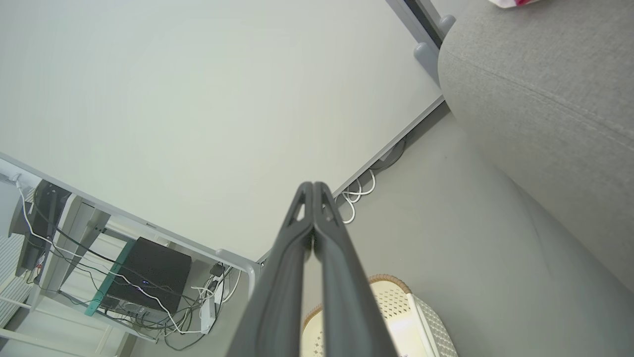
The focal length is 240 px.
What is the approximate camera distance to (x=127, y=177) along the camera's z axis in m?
0.72

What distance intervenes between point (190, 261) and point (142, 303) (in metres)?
0.53

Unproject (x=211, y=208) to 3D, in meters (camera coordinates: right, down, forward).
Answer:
(-0.355, 0.106, 0.829)

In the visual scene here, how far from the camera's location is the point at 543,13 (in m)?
0.21

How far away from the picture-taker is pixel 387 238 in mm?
674

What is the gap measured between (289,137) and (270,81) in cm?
16.4

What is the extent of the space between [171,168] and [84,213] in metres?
0.56

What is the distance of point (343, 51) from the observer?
587 millimetres

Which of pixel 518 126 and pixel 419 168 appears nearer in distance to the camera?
pixel 518 126

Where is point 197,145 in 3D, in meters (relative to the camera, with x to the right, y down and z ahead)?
(-0.334, -0.093, 0.689)

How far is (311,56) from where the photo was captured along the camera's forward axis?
58.7cm

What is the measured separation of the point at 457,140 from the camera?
667 mm

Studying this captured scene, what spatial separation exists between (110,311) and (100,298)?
9.15 inches

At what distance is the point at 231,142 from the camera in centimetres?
69.4

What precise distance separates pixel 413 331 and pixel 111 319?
6.260ft

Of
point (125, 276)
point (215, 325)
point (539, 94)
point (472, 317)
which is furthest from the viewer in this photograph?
point (125, 276)

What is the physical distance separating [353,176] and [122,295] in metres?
1.73

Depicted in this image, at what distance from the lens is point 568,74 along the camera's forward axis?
17.9 cm

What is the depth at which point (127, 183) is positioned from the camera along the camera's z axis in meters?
0.74

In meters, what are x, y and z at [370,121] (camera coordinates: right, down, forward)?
(0.162, -0.164, 0.705)

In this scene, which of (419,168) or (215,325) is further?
(215,325)

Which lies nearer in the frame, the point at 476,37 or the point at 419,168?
the point at 476,37

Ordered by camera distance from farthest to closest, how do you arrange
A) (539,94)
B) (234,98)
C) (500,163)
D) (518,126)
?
(234,98) → (500,163) → (518,126) → (539,94)
